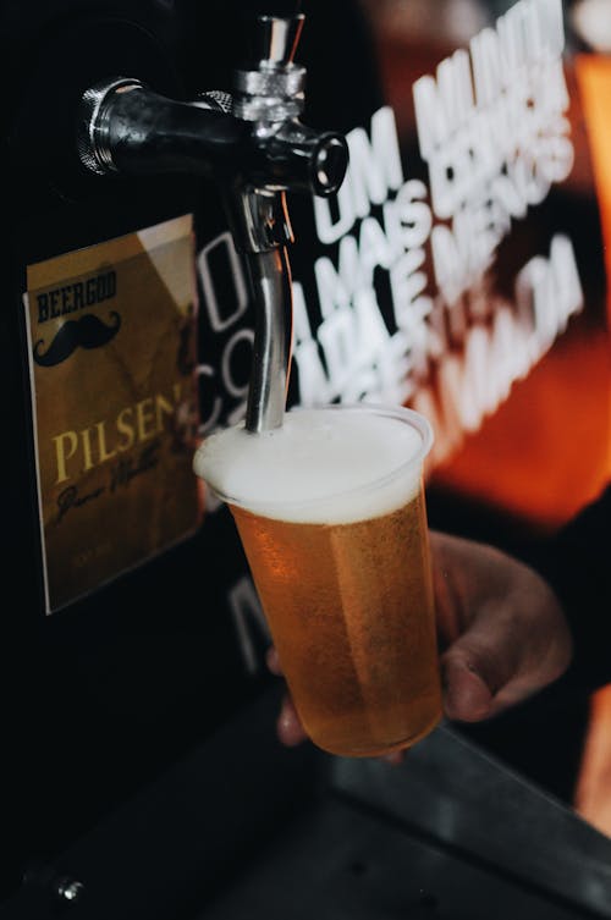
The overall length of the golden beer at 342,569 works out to 14.1 centimetres.
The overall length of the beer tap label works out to 14.8 centimetres.
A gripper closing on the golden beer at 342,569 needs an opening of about 7.0 centimetres.
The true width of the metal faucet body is 9.3 centimetres.
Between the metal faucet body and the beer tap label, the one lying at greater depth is the beer tap label.
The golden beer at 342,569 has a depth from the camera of 67.5 centimetres.
